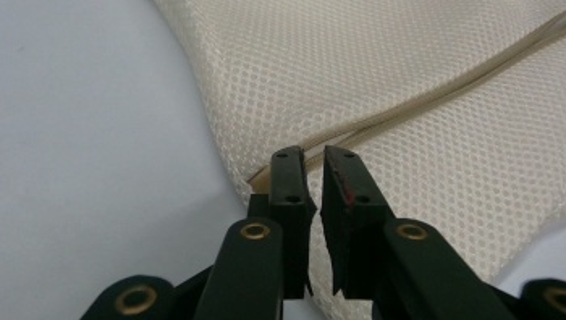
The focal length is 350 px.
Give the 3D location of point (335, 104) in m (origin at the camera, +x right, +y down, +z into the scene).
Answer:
(0.025, -0.027, 0.169)

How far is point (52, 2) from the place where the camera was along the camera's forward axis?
187mm

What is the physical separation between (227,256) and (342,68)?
14.2 cm

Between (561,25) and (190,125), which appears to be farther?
(561,25)

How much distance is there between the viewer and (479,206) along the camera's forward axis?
15.9cm

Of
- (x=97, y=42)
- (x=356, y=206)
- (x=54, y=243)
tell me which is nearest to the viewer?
(x=356, y=206)

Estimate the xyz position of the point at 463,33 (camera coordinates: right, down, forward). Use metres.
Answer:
(0.106, -0.074, 0.205)

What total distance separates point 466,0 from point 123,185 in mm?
226

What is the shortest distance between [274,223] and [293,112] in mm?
97

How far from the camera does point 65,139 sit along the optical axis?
152 mm

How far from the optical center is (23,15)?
0.592 feet

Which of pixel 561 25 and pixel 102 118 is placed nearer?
pixel 102 118

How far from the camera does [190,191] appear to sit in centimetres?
14.9

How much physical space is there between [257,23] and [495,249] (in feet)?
0.509

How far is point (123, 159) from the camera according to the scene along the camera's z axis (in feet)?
0.497

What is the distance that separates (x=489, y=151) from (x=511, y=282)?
6.2cm

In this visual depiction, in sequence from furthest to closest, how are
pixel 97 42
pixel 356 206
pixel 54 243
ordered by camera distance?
pixel 97 42
pixel 54 243
pixel 356 206

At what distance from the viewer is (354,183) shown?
3.36 inches

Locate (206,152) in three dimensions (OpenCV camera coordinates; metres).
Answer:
(-0.035, -0.003, 0.157)

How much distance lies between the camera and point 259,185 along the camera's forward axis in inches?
5.36

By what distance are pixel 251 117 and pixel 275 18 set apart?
0.067 metres

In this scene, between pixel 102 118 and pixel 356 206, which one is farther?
pixel 102 118

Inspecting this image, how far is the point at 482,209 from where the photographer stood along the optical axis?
0.521 feet
